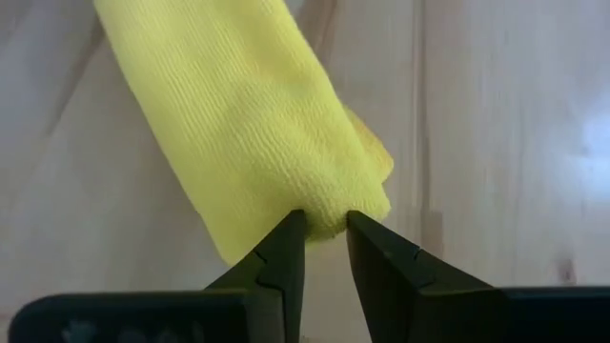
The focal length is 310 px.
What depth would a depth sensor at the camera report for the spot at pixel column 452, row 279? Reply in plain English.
It's 0.062 metres away.

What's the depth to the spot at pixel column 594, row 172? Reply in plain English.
It's roughly 0.170 metres from the lens.

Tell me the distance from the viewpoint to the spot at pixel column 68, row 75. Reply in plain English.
Maybe 0.170 metres.

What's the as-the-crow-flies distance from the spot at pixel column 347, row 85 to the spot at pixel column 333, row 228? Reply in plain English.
They're about 0.100 metres apart.

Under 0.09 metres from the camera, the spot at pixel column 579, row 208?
no

